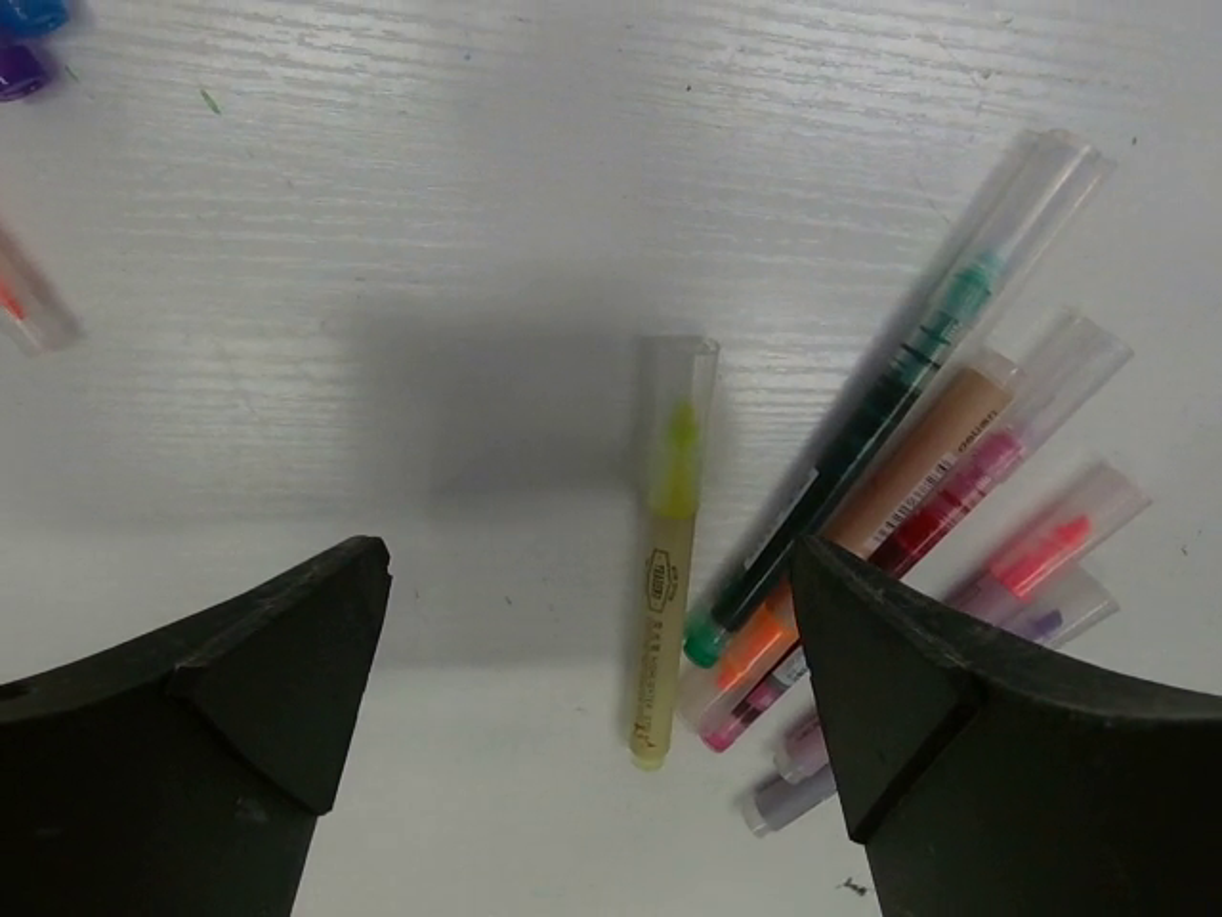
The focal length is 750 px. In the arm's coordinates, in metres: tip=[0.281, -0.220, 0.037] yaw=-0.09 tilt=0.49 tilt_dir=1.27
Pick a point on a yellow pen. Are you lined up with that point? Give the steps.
Yellow pen: at (680, 362)
Spot straight below the gripper: (578, 494)
Error right in the image ≈ 0.023 m
Error up in the image ≈ 0.031 m
Image right, in the arm's axes = (cos(yaw), sin(yaw)) = (cos(-0.09), sin(-0.09)) = (0.996, -0.090)
Image up, in the arm's axes = (-sin(yaw), cos(yaw)) = (0.090, 0.996)
Move = error right × image right + error up × image up = 0.023 × (0.996, -0.090) + 0.031 × (0.090, 0.996) = (0.026, 0.029) m
Target = tip + move = (0.281, -0.220) + (0.026, 0.029) = (0.307, -0.191) m
Length of the move = √(0.026² + 0.029²) = 0.039 m
Lined up (within 0.02 m)? 0.039 ≥ 0.02, so no
